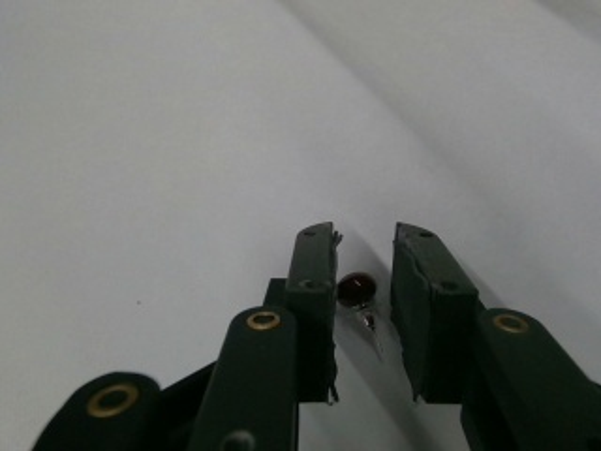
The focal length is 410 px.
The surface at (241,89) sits 148 mm from the camera.
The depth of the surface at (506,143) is 125 mm.
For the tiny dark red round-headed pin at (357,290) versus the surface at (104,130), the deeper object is the surface at (104,130).
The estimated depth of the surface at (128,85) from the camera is 157 mm.
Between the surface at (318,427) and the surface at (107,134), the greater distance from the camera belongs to the surface at (107,134).
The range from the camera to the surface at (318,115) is 139 mm.
